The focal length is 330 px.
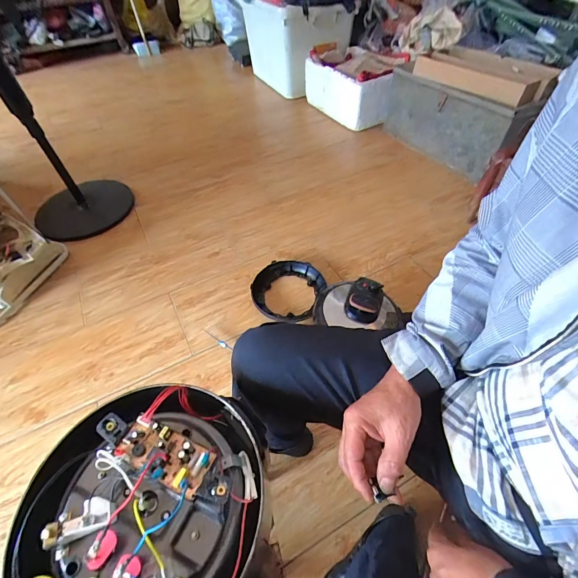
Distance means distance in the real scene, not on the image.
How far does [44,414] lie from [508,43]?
2.28 metres

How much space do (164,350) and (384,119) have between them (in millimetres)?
1759

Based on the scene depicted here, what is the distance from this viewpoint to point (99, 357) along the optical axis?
1.08 meters

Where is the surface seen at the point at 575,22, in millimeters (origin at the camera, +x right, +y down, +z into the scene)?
(1110, -1029, 1268)

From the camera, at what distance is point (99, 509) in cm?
36.4

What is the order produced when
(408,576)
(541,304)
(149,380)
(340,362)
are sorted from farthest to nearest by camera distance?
(149,380) > (408,576) > (340,362) > (541,304)

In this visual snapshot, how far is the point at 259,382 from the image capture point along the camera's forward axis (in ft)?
1.56

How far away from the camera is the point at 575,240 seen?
0.26 metres

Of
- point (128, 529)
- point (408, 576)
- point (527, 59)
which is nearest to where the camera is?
point (128, 529)

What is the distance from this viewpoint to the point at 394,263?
4.282 feet

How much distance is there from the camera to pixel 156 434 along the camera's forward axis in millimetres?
394

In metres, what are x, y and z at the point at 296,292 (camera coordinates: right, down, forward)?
(0.028, 0.013, 1.221)

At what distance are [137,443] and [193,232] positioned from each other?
120.1cm

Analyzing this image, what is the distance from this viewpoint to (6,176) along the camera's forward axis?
2.17m

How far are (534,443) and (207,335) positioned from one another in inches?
37.24

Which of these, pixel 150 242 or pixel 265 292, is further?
pixel 150 242

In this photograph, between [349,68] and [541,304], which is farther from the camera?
[349,68]

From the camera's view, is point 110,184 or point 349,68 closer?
point 110,184

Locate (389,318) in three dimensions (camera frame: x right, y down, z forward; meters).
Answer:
(0.292, 0.085, 0.953)

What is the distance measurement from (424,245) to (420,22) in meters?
1.17

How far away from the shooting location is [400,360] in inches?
16.35

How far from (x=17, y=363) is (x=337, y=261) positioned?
1163mm

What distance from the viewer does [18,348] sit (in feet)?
3.64
